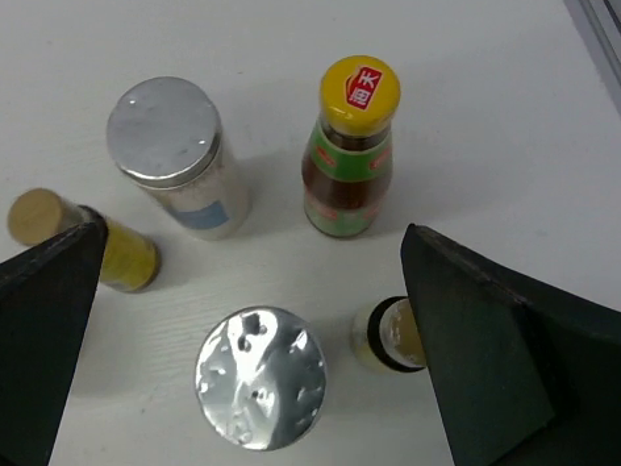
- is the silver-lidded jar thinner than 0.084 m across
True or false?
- true
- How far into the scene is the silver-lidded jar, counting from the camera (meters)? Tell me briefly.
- It's roughly 0.21 m from the lens.
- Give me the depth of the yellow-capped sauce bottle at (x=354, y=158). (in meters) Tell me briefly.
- The yellow-capped sauce bottle at (x=354, y=158) sits about 0.24 m away.
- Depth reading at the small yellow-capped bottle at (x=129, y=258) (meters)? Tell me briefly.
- Looks like 0.33 m.
